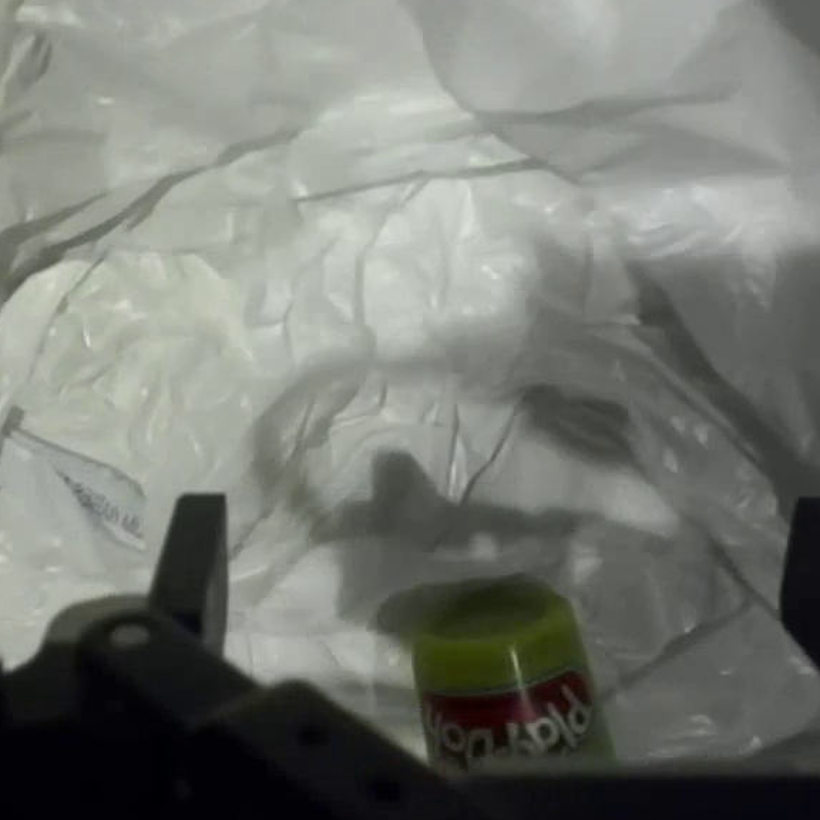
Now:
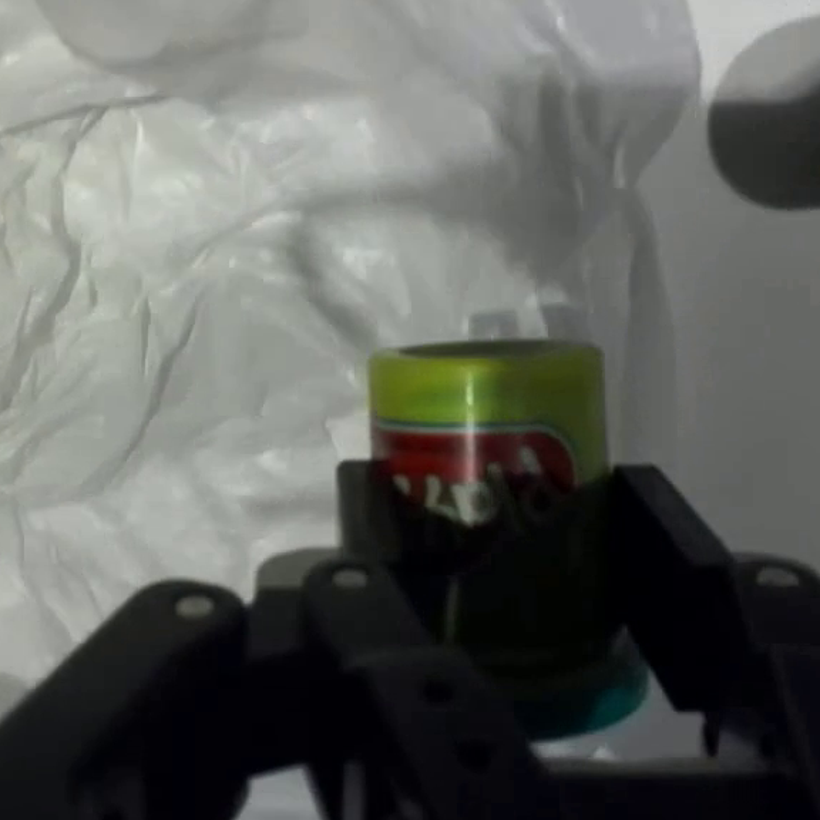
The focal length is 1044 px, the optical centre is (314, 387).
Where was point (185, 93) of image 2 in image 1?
[561, 162]
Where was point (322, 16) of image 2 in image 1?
[764, 74]
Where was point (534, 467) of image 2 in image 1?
moved
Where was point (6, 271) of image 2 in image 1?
[284, 358]
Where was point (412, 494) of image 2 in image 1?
moved
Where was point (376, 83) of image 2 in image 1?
[796, 164]
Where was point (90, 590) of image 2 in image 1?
hidden
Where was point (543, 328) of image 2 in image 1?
out of view
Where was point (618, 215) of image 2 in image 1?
out of view
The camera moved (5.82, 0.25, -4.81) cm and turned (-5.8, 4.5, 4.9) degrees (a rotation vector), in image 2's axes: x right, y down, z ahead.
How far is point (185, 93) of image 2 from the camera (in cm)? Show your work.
In image 1: (561, 162)
Lens distortion: small
Without the rotation = (561, 162) rotated by (5.8, -4.5, -4.9) degrees = (457, 36)
Shift in x = 457 - 185 = 272 px
Pixels from centre = 457 - 314 = 143 px
Depth = (focal length · move right - pixels from centre · move ahead) / shift = (1044 · 5.82 - 143 · (-4.81)) / 272 = (6076.08 - (-687.83)) / 272 = 6763.91 / 272 = 24.9 cm
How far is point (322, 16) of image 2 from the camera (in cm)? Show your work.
In image 1: (764, 74)
Lens distortion: small
Without the rotation = (764, 74) rotated by (5.8, -4.5, -4.9) degrees = (652, -69)
Shift in x = 652 - 322 = 330 px
Pixels from centre = 652 - 314 = 338 px
Depth = (focal length · move right - pixels from centre · move ahead) / shift = (1044 · 5.82 - 338 · (-4.81)) / 330 = (6076.08 - (-1625.78)) / 330 = 7701.86 / 330 = 23.3 cm
